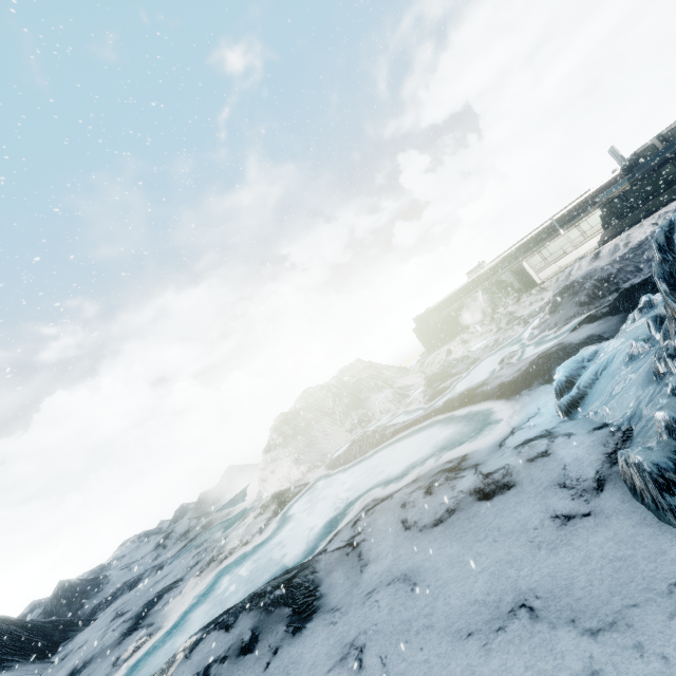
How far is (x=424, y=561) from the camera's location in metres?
7.02

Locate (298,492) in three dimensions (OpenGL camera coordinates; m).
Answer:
(-2.53, -9.89, -21.59)

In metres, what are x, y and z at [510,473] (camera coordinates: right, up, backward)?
(3.87, -3.04, -7.57)

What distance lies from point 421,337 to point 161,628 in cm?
3469

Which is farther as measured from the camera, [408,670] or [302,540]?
[302,540]

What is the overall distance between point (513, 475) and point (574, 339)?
7.71 m

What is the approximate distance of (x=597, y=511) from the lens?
17.6ft

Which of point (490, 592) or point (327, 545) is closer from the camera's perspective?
point (490, 592)

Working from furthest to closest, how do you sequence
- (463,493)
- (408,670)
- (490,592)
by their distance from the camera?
(463,493)
(490,592)
(408,670)

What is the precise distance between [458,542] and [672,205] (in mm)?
33575

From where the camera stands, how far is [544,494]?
21.0 feet

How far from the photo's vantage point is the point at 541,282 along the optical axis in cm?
3297

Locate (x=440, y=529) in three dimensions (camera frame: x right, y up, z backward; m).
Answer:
(2.32, -4.31, -7.61)

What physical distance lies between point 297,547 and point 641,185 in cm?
3648

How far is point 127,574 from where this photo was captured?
3647 centimetres

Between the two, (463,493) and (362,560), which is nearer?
(463,493)

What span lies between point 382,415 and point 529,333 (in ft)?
41.5

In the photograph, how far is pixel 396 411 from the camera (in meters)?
25.2

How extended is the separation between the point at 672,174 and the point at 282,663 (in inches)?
1529

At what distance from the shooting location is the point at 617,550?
182 inches

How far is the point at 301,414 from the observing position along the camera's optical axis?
3350cm

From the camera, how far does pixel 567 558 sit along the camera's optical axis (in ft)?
16.4

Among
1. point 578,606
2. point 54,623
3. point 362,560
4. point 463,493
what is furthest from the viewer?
point 54,623
